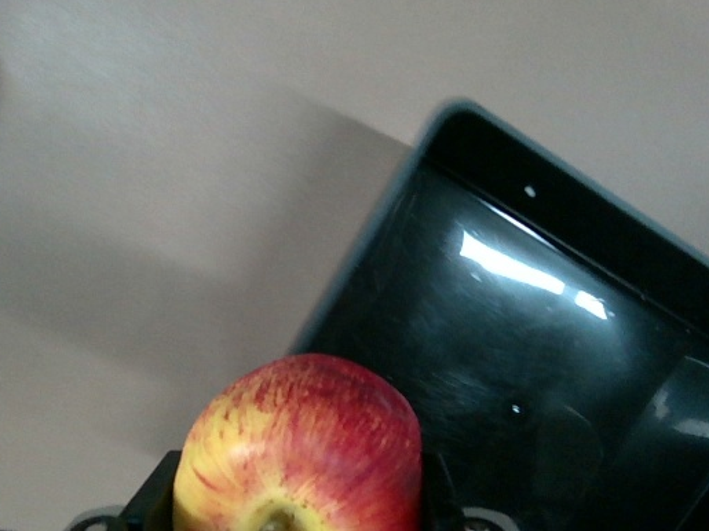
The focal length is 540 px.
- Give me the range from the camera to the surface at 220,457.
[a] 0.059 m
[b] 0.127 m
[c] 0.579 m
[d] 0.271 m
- b
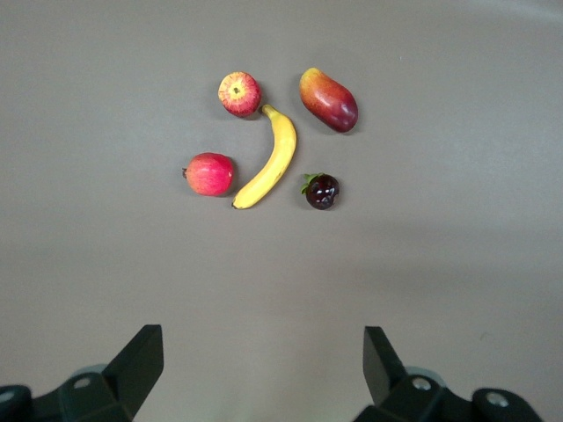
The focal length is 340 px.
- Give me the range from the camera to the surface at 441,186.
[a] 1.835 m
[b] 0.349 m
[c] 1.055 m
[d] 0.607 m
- d
